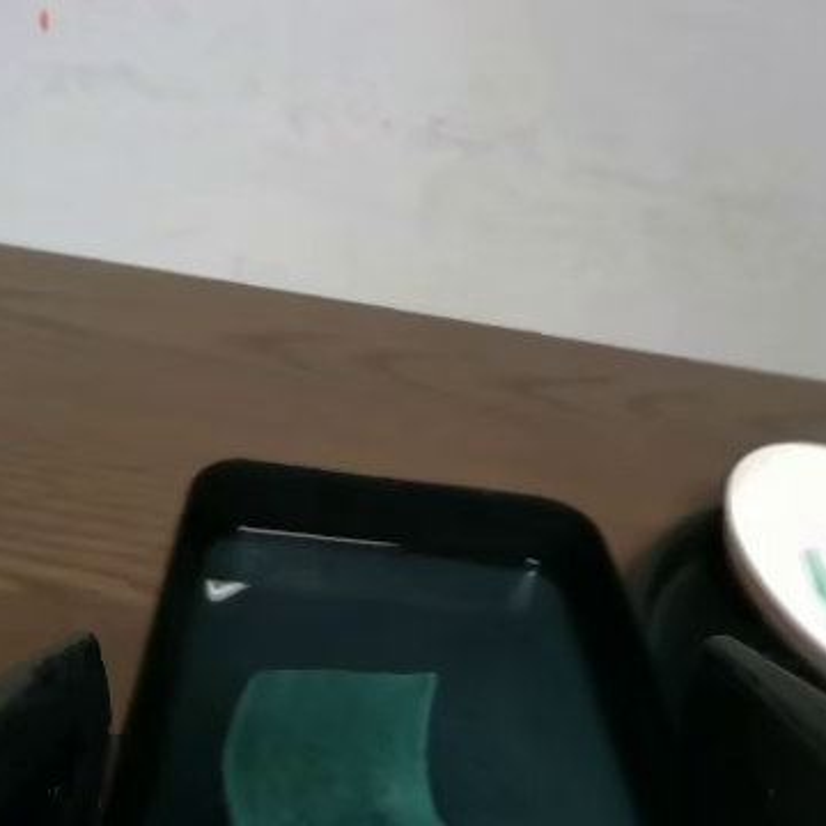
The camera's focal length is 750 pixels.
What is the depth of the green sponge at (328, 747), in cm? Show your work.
Real size ≈ 6.4 cm
Opposite edges: (226, 747), (425, 747)
Size in pixels = 425 − 226 = 199 px
Distance from the camera = focal length × real size ÷ size in pixels = 750 × 6.4 ÷ 199 = 24.1 cm
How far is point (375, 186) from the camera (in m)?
0.571
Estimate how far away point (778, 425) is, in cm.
58.3
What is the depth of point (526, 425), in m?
0.502
